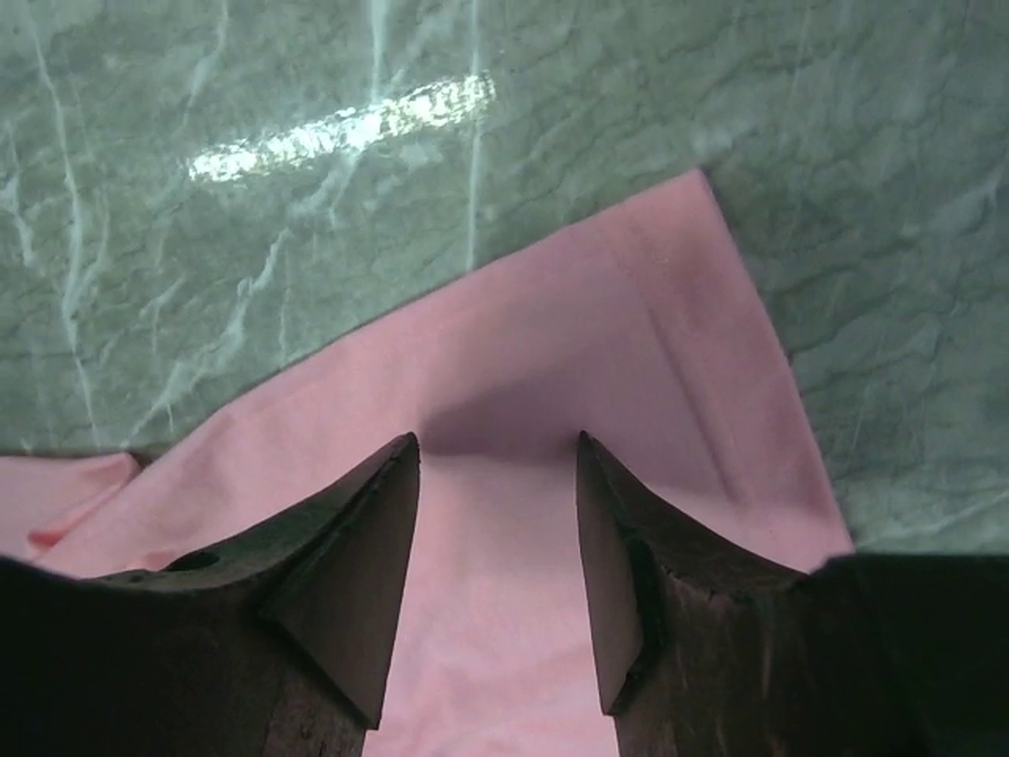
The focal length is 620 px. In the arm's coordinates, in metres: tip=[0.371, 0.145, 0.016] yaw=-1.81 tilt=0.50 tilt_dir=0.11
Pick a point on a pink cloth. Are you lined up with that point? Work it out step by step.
Pink cloth: at (625, 331)
Spot straight below the gripper: (500, 440)
Gap right in the picture ≈ 0.029 m
Gap up in the picture ≈ 0.030 m
Picture right, in the arm's axes = (cos(yaw), sin(yaw)) = (cos(-1.81), sin(-1.81)) = (-0.237, -0.972)
Picture up, in the arm's axes = (-sin(yaw), cos(yaw)) = (0.972, -0.237)
Move = gap right × picture right + gap up × picture up = 0.029 × (-0.237, -0.972) + 0.030 × (0.972, -0.237) = (0.022, -0.035) m
Goal = tip + move = (0.371, 0.145) + (0.022, -0.035) = (0.393, 0.110) m
Distance to move = √(0.022² + (-0.035)²) = 0.041 m
Lined up (within 0.02 m)? 0.041 ≥ 0.02, so no
